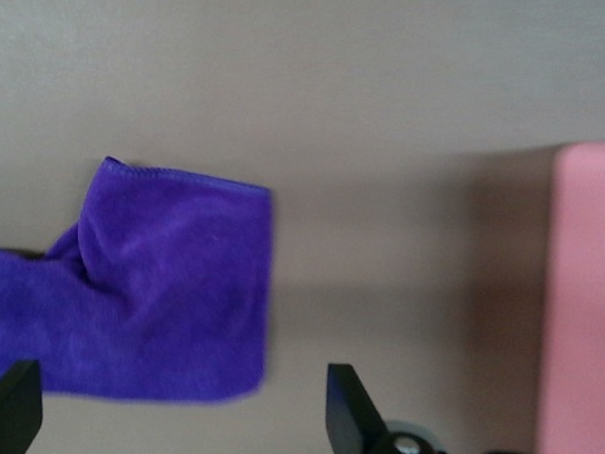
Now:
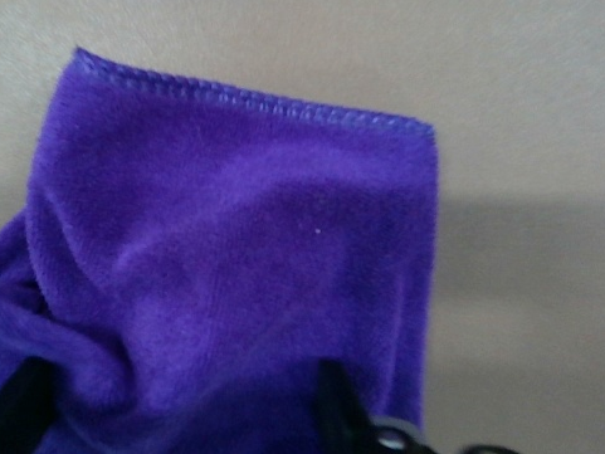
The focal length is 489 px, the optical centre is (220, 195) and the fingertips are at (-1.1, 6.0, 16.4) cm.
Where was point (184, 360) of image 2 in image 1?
[154, 296]
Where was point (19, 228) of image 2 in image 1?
[74, 233]
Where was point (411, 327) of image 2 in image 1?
[260, 281]
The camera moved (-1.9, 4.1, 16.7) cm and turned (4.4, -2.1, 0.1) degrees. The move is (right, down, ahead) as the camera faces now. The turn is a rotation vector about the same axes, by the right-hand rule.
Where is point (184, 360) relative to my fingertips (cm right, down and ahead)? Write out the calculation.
In image 1: (154, 296)
Lens distortion: small
With the camera's turn undone = (154, 296) rotated by (-4.4, 2.1, -0.1) degrees = (171, 335)
Disparity in y = 335 − 360 = -25 px
Pixels from centre = 335 − 195 = 140 px
Depth = (focal length × move down − pixels from centre × move ahead) / disparity = (489 × 4.1 − 140 × 16.7) / (-25) = (2004.9 − 2338) / (-25) = -333.1 / (-25) = 13.3 cm
Right of the camera = (x − centre x) × depth / focal length = (184 − 220) × 13.3 / 489 = -1.0 cm
Down from the camera = (y − centre y) × depth / focal length = (360 − 195) × 13.3 / 489 = 4.5 cm
From the fingertips = (right, down, depth) − fingertips = (-1.0, 4.5, 13.3) − (-1.1, 6.0, 16.4) = (0.1, -1.5, -3.1) cm
Between the fingers? maybe
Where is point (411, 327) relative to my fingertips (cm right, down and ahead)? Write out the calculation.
In image 1: (260, 281)
Lens distortion: small
With the camera's turn undone = (260, 281) rotated by (-4.4, 2.1, -0.1) degrees = (279, 321)
Disparity in x = 279 − 411 = -132 px
Pixels from centre = 279 − 220 = 59 px
Depth = (focal length × move right − pixels from centre × move ahead) / disparity = (489 × (-1.9) − 59 × 16.7) / (-132) = (-929.1 − 985.3) / (-132) = -1914.4 / (-132) = 14.5 cm
Right of the camera = (x − centre x) × depth / focal length = (411 − 220) × 14.5 / 489 = 5.7 cm
Down from the camera = (y − centre y) × depth / focal length = (327 − 195) × 14.5 / 489 = 3.9 cm
From the fingertips = (right, down, depth) − fingertips = (5.7, 3.9, 14.5) − (-1.1, 6.0, 16.4) = (6.8, -2.1, -1.9) cm
Between the fingers? no
